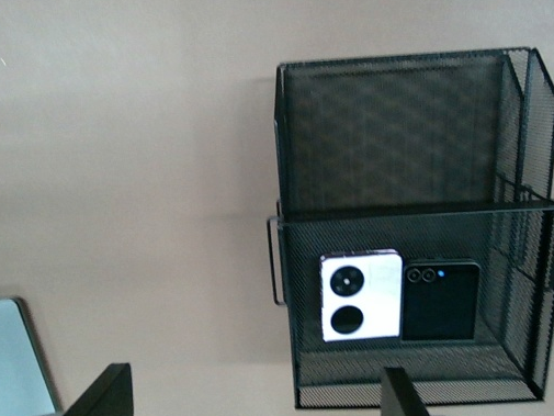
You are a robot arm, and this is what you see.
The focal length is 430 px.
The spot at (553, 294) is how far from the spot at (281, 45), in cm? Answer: 37.0
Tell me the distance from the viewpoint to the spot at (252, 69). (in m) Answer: 0.480
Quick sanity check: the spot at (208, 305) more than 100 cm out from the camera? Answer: No.
